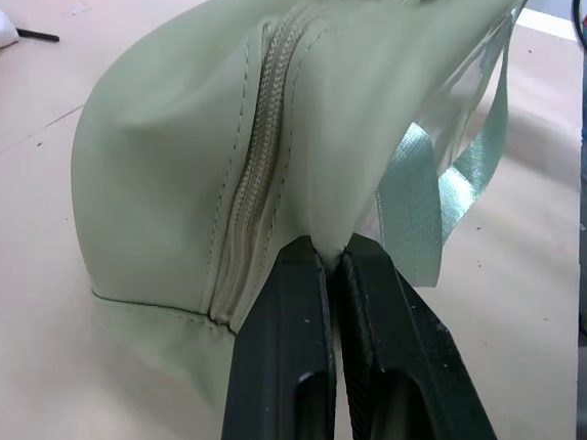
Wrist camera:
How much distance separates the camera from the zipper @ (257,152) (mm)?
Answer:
97 millimeters
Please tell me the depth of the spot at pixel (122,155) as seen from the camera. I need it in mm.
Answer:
104 millimeters
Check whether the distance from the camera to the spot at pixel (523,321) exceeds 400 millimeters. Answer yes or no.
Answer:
no
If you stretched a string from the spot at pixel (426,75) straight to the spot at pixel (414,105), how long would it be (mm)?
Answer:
10 millimeters
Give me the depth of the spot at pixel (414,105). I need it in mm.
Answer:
89 millimeters
